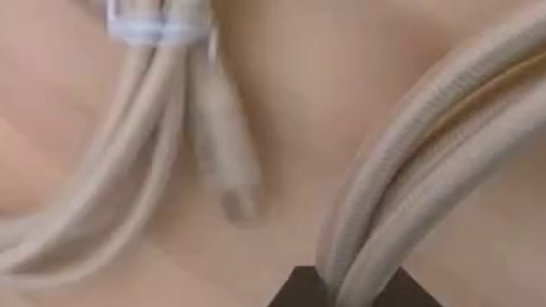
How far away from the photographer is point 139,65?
5.34 inches

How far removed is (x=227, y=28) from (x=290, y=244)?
0.061 m

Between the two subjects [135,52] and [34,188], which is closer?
[135,52]

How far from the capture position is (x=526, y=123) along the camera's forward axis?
0.243 feet

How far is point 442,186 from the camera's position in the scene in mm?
78

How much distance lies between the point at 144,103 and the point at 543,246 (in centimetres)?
10.4

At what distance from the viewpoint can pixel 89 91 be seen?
16.3 cm

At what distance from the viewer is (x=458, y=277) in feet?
0.461

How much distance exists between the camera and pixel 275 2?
142 mm

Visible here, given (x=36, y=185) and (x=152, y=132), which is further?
(x=36, y=185)

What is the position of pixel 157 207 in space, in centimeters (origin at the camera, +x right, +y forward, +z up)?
(-3.4, 16.4, -1.6)

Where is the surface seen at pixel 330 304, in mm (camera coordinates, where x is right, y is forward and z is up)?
(9, 89, -25)

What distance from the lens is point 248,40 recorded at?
0.146m

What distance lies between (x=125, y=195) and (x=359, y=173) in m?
0.089

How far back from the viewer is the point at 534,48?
0.077m

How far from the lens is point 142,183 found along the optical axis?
0.153m

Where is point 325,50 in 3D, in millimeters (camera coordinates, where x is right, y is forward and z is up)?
(13, 140, 25)

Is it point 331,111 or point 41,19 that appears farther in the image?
point 41,19

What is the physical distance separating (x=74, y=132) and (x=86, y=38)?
0.028 m

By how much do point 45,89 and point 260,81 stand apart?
68 mm

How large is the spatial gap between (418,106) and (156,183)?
0.087 meters
